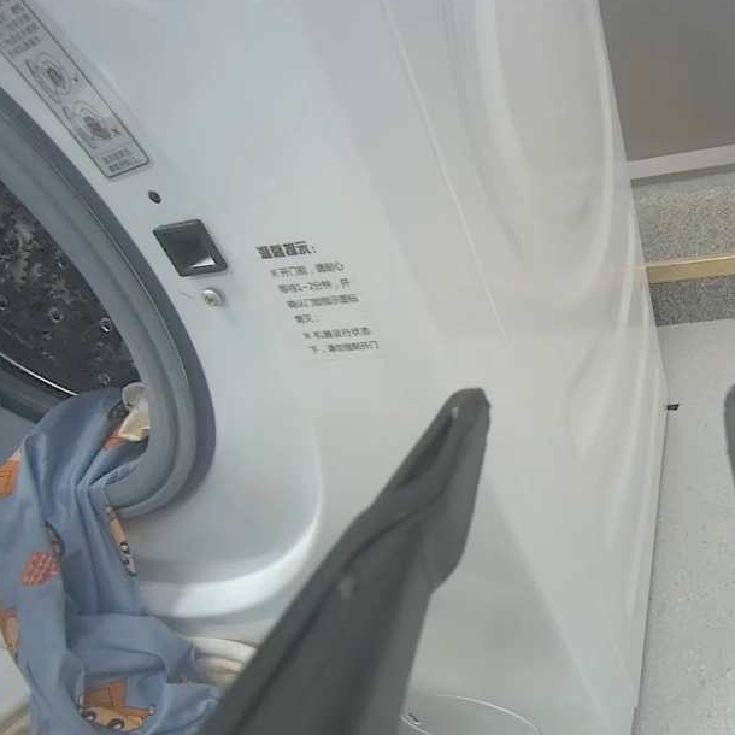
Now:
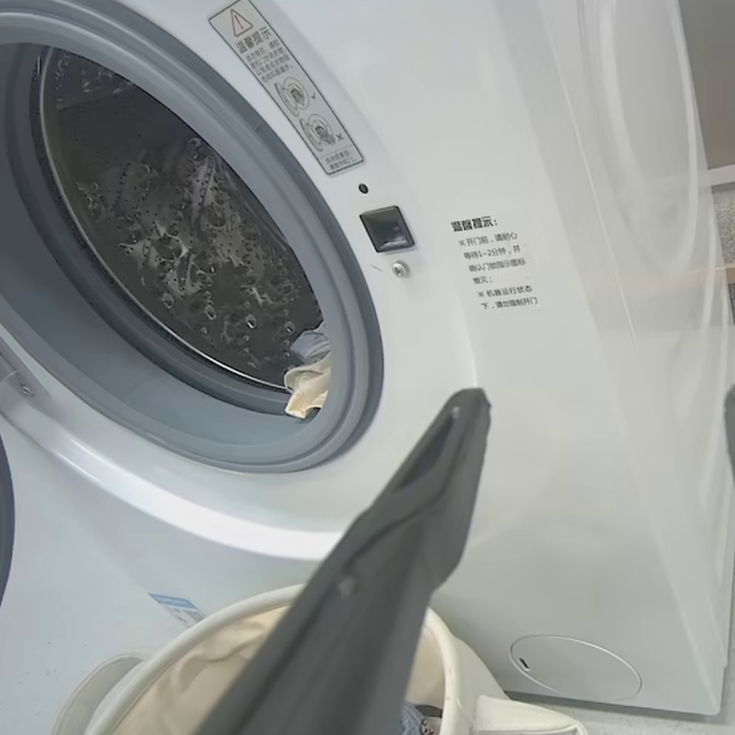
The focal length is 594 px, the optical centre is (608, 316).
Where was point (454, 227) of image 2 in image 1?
[262, 253]
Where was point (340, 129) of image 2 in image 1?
[115, 121]
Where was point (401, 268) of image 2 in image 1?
[214, 295]
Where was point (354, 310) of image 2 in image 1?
[165, 341]
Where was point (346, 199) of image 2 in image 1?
[135, 209]
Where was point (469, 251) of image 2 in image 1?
[285, 283]
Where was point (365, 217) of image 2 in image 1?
[161, 233]
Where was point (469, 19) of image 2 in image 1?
out of view
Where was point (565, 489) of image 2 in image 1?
hidden
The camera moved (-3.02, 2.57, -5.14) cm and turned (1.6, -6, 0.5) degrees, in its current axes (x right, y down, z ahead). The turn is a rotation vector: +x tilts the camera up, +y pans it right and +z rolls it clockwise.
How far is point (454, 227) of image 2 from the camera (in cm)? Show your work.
In image 1: (262, 253)
Lens distortion: small
With the camera's turn undone = (262, 253) rotated by (-1.6, 6, -0.5) degrees = (341, 275)
Shift in x = 341 - 454 = -113 px
Pixels from centre = 341 - 608 = -267 px
Depth = (focal length * move right - pixels from centre * move ahead) / shift = (594 * (-3.02) - (-267) * (-5.14)) / (-113) = (-1793.88 - 1372.38) / (-113) = -3166.26 / (-113) = 28.0 cm
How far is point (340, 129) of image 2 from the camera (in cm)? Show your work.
In image 1: (115, 121)
Lens distortion: too large to triangulate
Estimated depth ~ 28.1 cm
